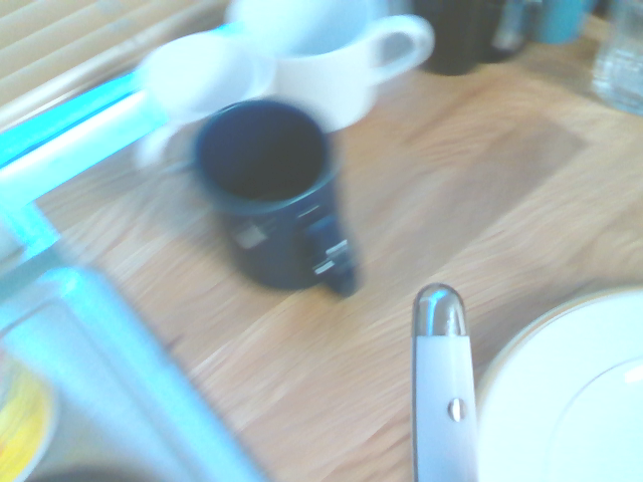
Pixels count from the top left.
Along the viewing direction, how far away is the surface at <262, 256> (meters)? 0.382
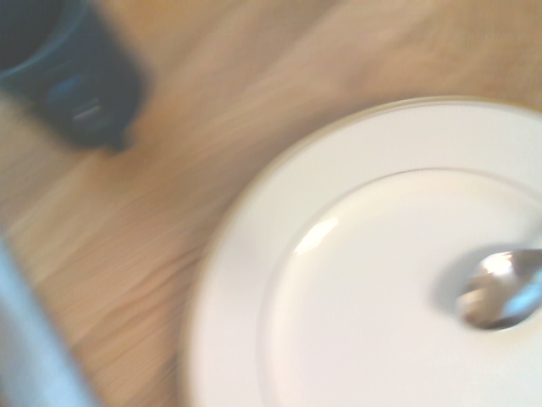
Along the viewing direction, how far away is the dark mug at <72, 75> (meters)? 0.316
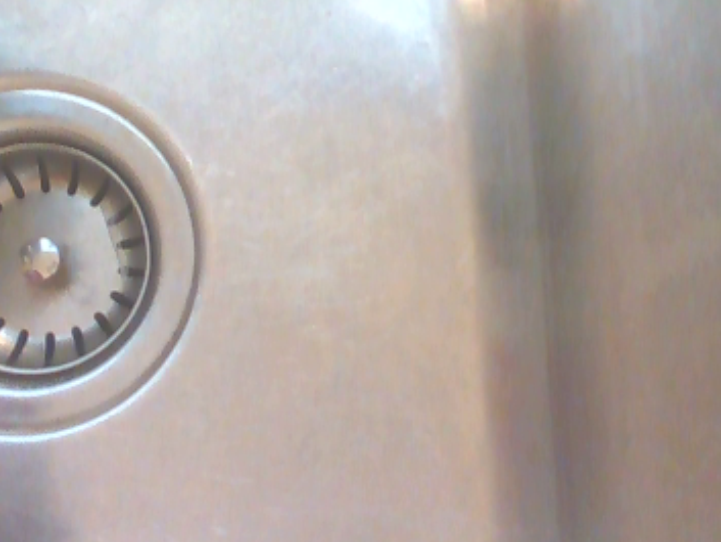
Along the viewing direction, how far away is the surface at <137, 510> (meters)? 0.387
